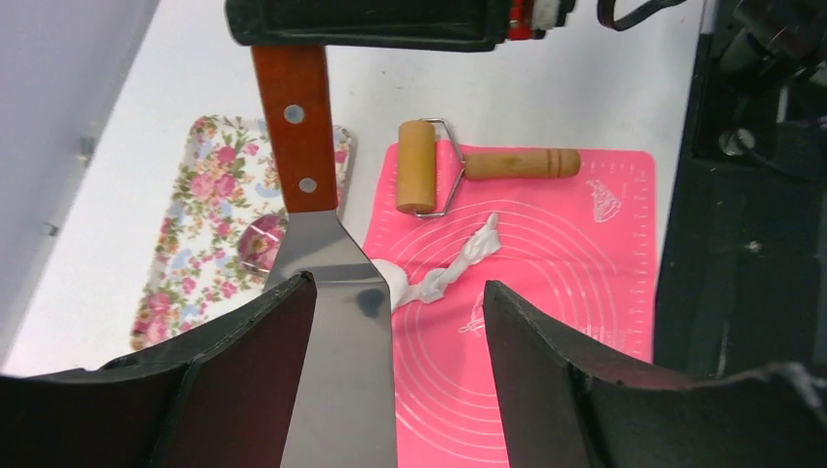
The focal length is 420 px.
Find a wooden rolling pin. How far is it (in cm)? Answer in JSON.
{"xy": [543, 163], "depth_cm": 42.5}
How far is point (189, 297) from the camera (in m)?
0.484
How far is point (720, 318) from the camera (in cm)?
38.9
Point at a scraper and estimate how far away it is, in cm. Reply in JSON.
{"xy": [342, 423], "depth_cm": 20.9}
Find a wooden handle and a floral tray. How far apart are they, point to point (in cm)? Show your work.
Wooden handle: at (291, 67), depth ≈ 14.1 cm
Floral tray: at (199, 287), depth ≈ 48.5 cm
Gap across the image ≈ 23.3 cm
Depth gap = 48.5 - 14.1 = 34.4 cm
Total distance = √(gap across the image² + depth gap²) = √(23.3² + 34.4²) = 41.5 cm
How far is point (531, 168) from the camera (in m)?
0.429
